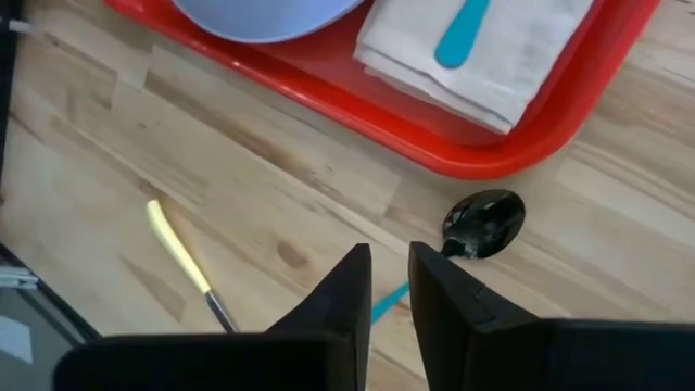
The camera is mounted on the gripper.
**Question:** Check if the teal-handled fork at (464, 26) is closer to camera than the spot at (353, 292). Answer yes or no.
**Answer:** No

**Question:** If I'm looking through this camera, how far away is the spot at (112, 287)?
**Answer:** Looks like 418 mm.

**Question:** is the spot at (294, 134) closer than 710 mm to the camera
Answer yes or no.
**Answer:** Yes

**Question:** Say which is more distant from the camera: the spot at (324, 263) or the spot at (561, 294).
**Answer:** The spot at (324, 263) lies farther out.

